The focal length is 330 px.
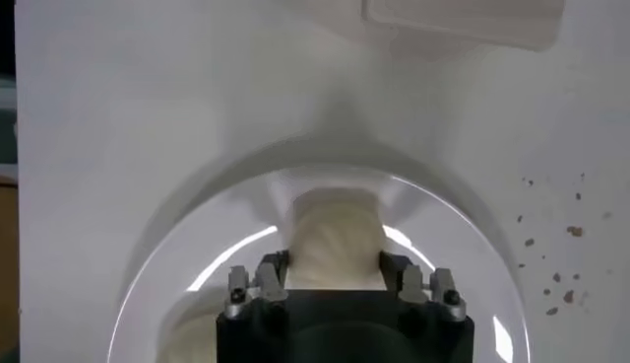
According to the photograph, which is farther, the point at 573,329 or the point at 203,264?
the point at 573,329

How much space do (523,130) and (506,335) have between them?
0.165m

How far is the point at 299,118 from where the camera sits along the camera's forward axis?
0.252 metres

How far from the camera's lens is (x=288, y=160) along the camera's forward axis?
25.3cm

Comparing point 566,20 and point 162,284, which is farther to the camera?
point 566,20

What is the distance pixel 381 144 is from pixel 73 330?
0.279m

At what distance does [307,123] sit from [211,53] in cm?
8.9

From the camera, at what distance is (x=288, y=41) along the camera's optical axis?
9.78 inches

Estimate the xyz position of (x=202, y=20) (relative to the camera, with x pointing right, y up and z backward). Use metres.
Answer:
(-0.087, 0.124, -0.243)

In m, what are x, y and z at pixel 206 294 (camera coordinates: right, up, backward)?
(-0.084, -0.081, -0.243)

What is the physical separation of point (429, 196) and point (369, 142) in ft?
0.202

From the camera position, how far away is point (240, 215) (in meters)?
0.230

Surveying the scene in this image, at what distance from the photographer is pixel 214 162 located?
0.249m

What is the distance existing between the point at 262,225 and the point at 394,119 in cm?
13.0

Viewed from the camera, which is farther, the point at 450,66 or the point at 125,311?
the point at 450,66

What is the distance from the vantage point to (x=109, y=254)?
0.248 metres

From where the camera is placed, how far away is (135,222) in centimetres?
24.8

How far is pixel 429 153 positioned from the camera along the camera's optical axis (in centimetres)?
26.0

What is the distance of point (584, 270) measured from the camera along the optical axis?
0.900 feet

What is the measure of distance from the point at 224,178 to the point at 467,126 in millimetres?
196

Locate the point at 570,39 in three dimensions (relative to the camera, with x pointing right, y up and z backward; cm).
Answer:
(20.4, 11.8, -26.2)
